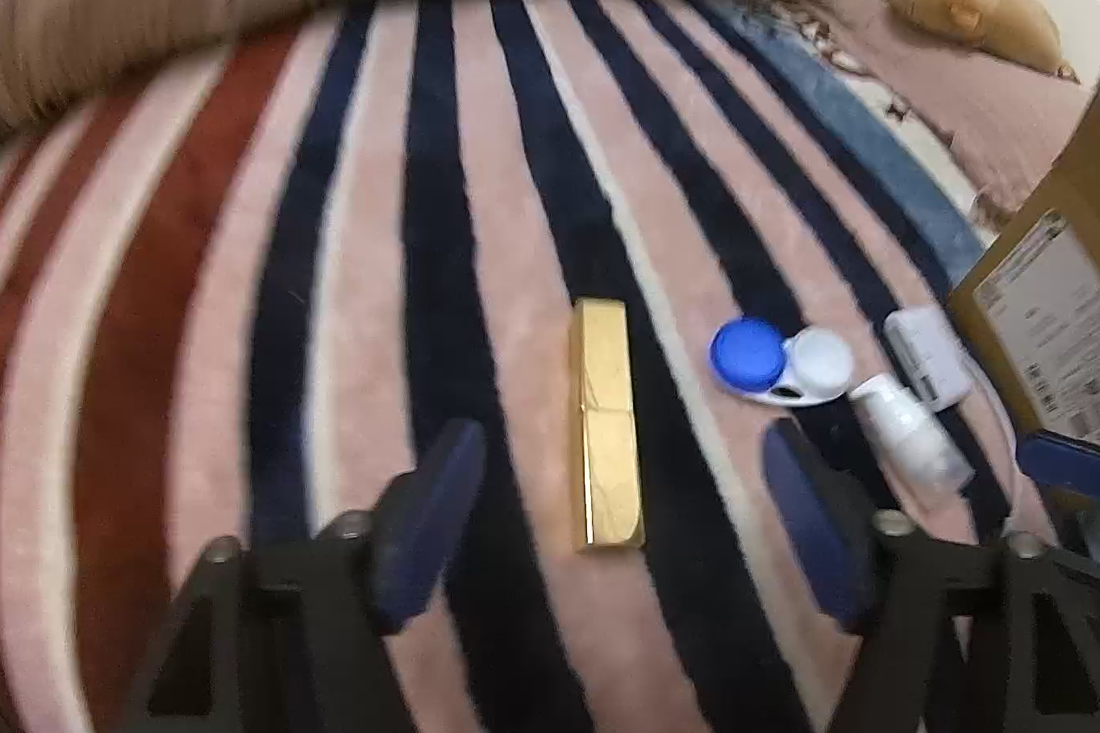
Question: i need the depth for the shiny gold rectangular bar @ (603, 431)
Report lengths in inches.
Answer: 6.0 inches

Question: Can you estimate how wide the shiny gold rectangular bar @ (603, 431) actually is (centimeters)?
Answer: 2.0 centimeters

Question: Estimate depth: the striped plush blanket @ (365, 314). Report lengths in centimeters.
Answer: 17.5 centimeters

